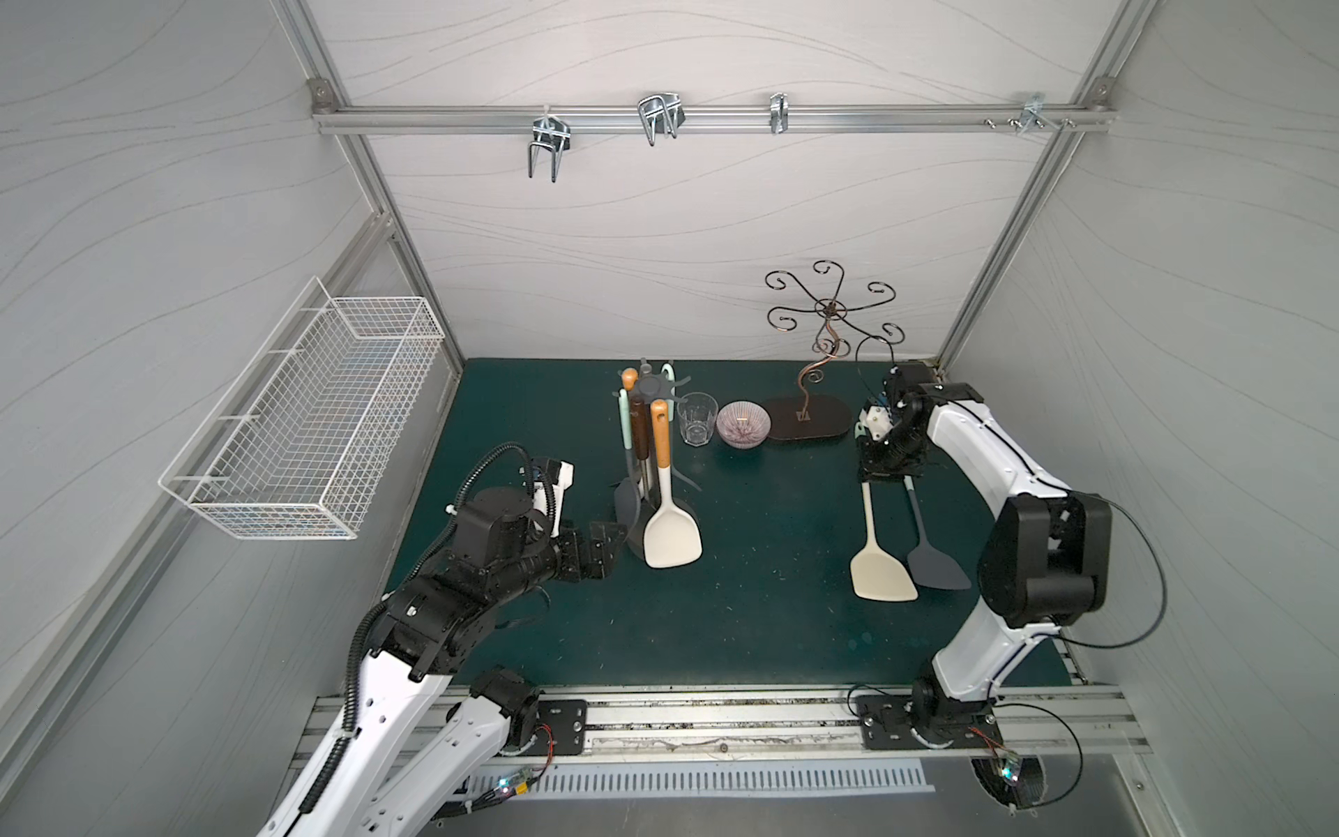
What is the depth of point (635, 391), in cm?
64.7
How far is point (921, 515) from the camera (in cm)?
96.4
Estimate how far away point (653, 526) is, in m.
0.81
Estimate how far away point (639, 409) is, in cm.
62.2
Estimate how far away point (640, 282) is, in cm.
110.2
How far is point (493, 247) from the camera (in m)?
1.02
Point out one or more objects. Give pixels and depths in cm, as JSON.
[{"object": "grey spatula mint handle", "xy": [923, 559], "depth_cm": 92.2}, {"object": "clear drinking glass", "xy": [696, 410], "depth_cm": 108.5}, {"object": "pink striped bowl", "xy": [743, 424], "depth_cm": 110.1}, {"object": "grey utensil rack stand", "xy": [653, 387], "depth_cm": 64.8}, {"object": "grey utensil mint handle", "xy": [627, 489], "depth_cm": 88.5}, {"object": "brown metal scroll stand", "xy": [803, 416], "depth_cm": 111.1}]
